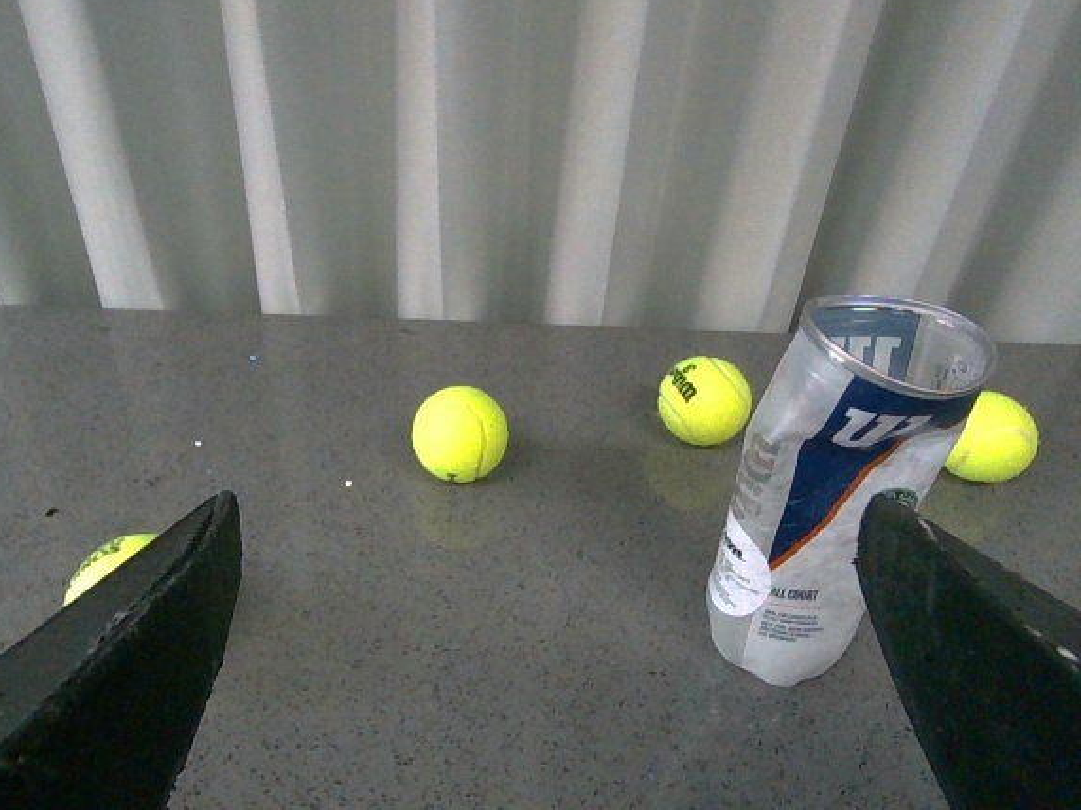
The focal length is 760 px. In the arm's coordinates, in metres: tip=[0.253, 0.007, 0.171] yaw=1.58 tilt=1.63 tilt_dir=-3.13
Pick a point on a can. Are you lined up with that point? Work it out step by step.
Can: at (835, 491)
Where the gripper would land if lowered vertically: below the image
Gap right in the image ≈ 0.158 m
Gap up in the image ≈ 0.198 m
Image right, in the arm's axes = (cos(yaw), sin(yaw)) = (cos(1.58), sin(1.58)) = (-0.009, 1.000)
Image up, in the arm's axes = (-sin(yaw), cos(yaw)) = (-1.000, -0.009)
Move = gap right × image right + gap up × image up = 0.158 × (-0.009, 1.000) + 0.198 × (-1.000, -0.009) = (-0.199, 0.156) m
Goal = tip + move = (0.253, 0.007) + (-0.199, 0.156) = (0.054, 0.163) m
Distance to move = √((-0.199)² + 0.156²) = 0.253 m
Lined up (within 0.02 m)? 0.253 ≥ 0.02, so no
